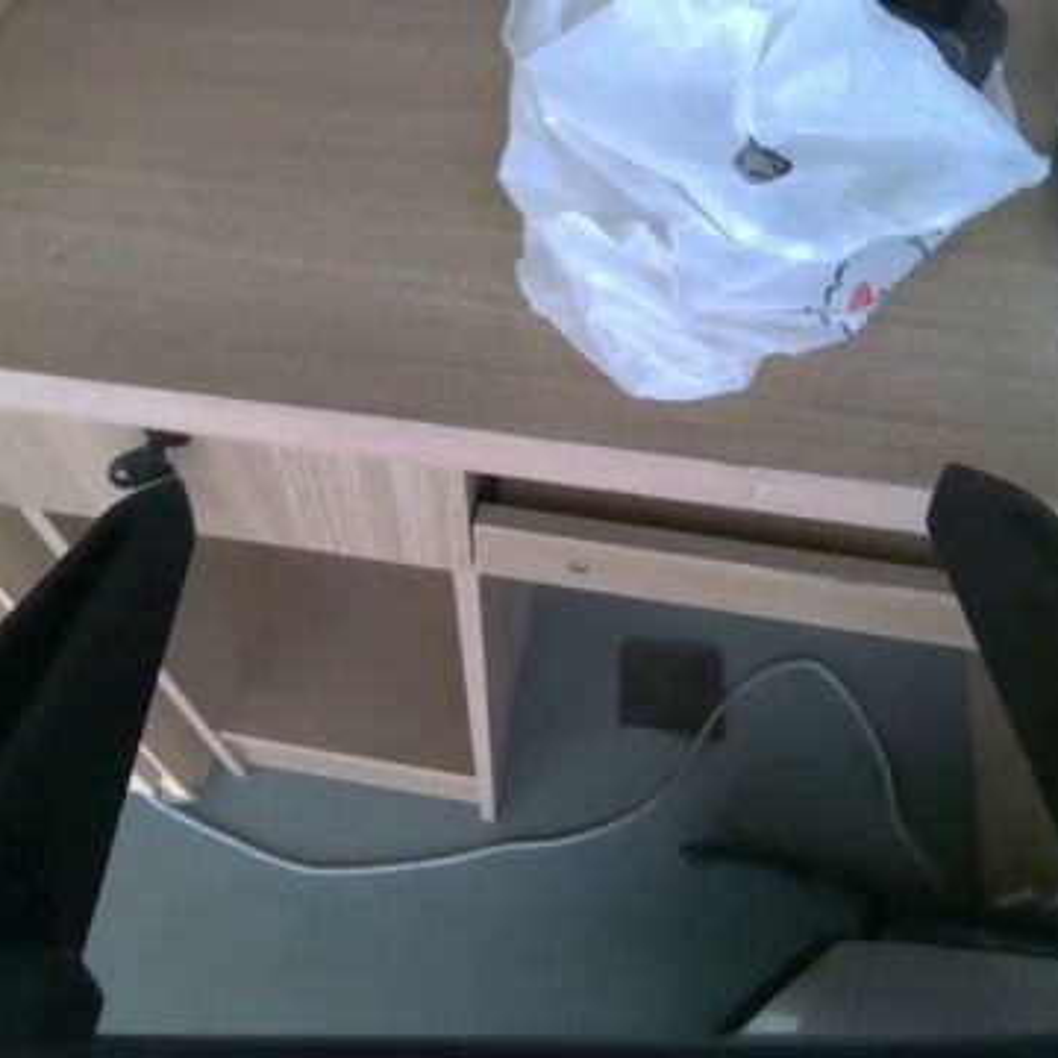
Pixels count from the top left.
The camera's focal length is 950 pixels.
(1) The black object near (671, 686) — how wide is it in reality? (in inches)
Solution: 5 inches
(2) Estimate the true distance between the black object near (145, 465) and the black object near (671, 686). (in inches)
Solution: 30 inches
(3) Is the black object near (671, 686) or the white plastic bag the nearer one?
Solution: the white plastic bag
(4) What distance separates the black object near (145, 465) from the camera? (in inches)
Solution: 18 inches
